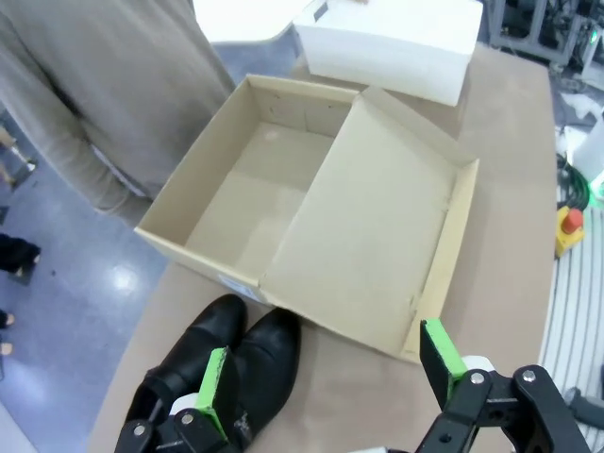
distance from pixel (197, 424) to pixel (278, 401)?
(A) 352 mm
(B) 855 mm
(C) 548 mm
(D) 1334 mm
A

Say how far pixel (203, 259) is from pixel (334, 282).
(A) 50 mm
(B) 91 mm
(C) 297 mm
(D) 164 mm
D

Pixel (31, 374) is how far from the camera?
(A) 814 mm
(B) 1433 mm
B

camera to pixel (203, 259) distance pls
(A) 1918 mm
(B) 884 mm
(C) 4162 mm
(D) 407 mm
D

Find the depth of pixel (197, 424).
(A) 149 mm
(B) 89 mm
B

Pixel (541, 128) and pixel (397, 343): which is further from the camera?
(A) pixel (541, 128)
(B) pixel (397, 343)
A

